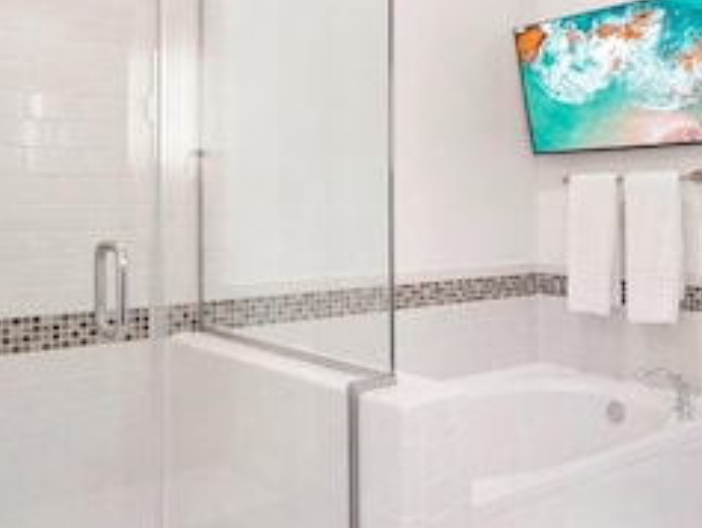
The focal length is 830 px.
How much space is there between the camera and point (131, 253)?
210 cm

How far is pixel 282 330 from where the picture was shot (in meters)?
2.08

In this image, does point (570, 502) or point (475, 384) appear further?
point (475, 384)

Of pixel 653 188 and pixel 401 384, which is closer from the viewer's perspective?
pixel 401 384

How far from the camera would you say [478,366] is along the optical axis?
3190mm

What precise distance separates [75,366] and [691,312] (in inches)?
78.4

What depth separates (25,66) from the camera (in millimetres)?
2184

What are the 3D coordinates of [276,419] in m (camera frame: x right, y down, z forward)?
(-0.16, 0.35, 1.99)

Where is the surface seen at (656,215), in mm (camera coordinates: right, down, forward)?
(1078, -174, 2772)

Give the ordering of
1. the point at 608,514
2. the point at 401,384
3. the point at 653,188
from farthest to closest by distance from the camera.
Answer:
the point at 653,188, the point at 608,514, the point at 401,384

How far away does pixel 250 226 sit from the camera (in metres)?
2.12

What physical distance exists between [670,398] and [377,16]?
1.65 m

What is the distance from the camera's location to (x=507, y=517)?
1.99 metres

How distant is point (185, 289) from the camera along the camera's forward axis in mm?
2092

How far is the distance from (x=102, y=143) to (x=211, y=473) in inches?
34.5

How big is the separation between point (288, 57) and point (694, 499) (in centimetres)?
176

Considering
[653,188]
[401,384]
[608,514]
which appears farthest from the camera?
[653,188]

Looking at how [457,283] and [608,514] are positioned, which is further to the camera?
[457,283]

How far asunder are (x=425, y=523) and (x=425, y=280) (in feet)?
4.69

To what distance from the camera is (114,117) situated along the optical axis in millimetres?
2237

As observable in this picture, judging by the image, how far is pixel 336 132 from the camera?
207 centimetres

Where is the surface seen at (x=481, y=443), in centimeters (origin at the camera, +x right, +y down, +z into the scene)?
(47, 62, 292)

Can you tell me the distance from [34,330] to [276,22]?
3.28ft
